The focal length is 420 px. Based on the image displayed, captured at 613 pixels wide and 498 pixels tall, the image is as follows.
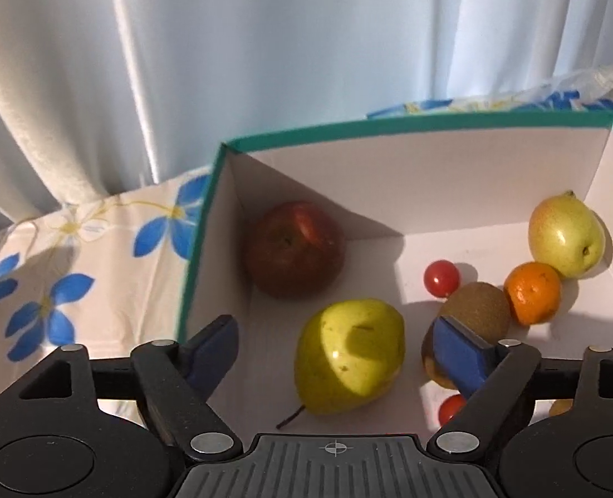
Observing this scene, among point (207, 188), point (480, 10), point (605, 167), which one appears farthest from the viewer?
point (480, 10)

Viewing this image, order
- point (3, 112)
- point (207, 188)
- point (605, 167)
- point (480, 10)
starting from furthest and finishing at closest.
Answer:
point (480, 10), point (3, 112), point (605, 167), point (207, 188)

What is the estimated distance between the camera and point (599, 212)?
10.78 inches

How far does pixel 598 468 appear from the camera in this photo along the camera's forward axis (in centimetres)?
4.7

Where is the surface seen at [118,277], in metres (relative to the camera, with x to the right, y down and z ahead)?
(-0.163, 0.027, 0.335)

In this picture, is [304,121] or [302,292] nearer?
[302,292]

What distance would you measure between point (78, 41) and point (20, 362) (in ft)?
0.92

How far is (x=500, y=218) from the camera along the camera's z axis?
308 mm

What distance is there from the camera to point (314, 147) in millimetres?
259

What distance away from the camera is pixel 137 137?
0.38 m

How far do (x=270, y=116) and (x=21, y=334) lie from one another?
32.7cm

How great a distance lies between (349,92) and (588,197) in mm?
265

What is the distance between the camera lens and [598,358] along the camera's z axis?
7.9 cm

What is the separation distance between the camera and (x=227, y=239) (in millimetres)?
251

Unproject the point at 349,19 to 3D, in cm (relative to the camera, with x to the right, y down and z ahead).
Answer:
(4.0, -22.1, 35.7)

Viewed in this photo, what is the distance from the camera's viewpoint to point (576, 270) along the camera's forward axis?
240 mm

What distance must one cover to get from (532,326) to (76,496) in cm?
27.9

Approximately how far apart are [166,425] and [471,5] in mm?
459

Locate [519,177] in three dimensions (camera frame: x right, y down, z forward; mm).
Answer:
(156, -51, 275)

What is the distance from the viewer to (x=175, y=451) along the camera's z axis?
0.205 feet

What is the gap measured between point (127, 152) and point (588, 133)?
0.42 meters

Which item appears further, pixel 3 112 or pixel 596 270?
pixel 3 112

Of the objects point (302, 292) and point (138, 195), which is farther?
point (138, 195)
